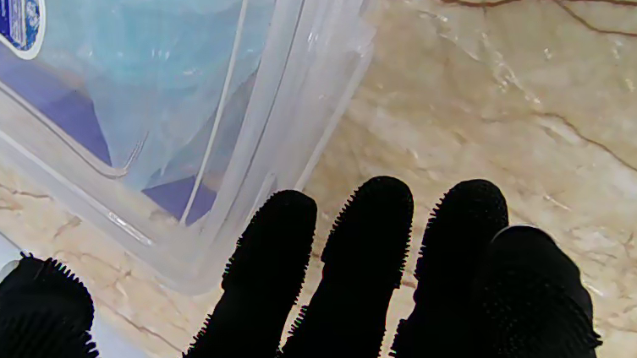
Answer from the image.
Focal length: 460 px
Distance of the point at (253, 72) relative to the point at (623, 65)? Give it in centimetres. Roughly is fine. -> 13 centimeters
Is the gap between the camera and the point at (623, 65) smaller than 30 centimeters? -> yes
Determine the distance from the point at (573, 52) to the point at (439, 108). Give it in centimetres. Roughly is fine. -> 4 centimeters
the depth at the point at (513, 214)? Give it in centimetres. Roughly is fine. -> 19 centimeters
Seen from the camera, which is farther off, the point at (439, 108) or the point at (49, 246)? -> the point at (49, 246)
